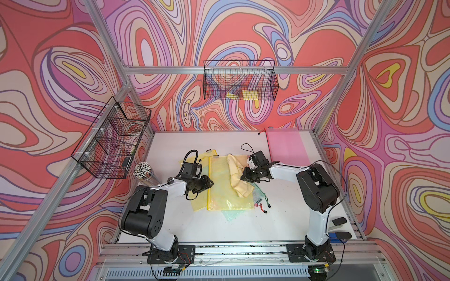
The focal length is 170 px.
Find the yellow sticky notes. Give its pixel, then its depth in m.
(253, 95), 0.846 m
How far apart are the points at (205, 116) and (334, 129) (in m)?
0.830
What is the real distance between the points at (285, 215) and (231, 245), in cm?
30.7
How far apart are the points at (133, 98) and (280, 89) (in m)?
0.880
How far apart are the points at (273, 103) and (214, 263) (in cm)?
93.5
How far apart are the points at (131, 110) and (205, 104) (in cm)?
43.4
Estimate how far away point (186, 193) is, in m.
0.699
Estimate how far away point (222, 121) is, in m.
1.208
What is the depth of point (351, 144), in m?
0.920
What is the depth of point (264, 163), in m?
0.812
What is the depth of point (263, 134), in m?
1.229
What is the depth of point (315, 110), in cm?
114.1
